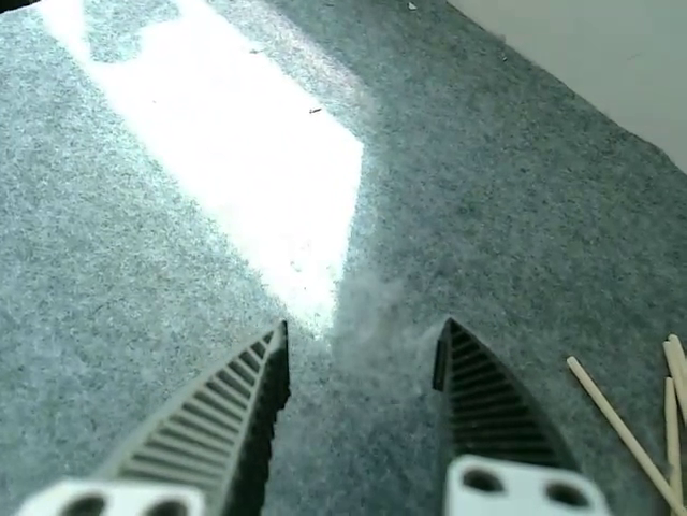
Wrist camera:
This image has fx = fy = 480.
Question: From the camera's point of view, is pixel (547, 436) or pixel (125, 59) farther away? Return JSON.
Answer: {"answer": "pixel (125, 59)"}

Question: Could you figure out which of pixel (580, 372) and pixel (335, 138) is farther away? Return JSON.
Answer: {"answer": "pixel (335, 138)"}

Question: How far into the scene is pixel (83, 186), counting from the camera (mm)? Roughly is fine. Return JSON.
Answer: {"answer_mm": 253}

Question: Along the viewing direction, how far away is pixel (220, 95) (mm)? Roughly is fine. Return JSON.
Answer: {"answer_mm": 294}

